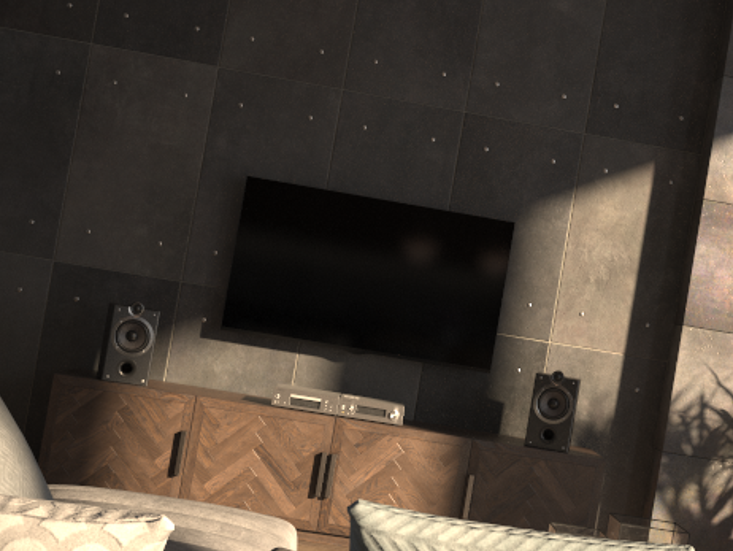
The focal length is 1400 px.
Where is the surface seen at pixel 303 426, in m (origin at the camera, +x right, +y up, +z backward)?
(-0.27, -0.65, -6.14)

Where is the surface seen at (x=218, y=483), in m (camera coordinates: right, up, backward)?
(-0.63, -0.89, -6.14)

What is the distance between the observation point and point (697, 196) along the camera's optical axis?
6617 millimetres

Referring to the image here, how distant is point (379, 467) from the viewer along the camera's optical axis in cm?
613

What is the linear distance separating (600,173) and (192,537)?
3.50m

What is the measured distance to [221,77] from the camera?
22.0ft

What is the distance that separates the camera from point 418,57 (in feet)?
22.0

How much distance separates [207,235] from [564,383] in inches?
71.6

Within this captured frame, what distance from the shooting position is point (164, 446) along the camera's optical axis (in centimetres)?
614

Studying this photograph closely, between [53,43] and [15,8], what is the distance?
0.23 m

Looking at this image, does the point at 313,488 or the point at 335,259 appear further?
the point at 335,259

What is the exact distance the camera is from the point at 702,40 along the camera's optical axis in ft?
21.9

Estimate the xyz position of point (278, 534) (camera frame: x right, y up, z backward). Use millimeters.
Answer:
(-259, -773, -4242)

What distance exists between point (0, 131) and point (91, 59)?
525mm

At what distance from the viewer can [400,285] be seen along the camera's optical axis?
6.59 metres

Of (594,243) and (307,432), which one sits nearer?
(307,432)

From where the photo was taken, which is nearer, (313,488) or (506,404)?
(313,488)

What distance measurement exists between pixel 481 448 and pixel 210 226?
1.67 metres

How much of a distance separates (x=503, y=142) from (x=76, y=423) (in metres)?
2.32

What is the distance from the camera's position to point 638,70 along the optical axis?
21.9 feet

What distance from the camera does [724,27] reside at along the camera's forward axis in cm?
664
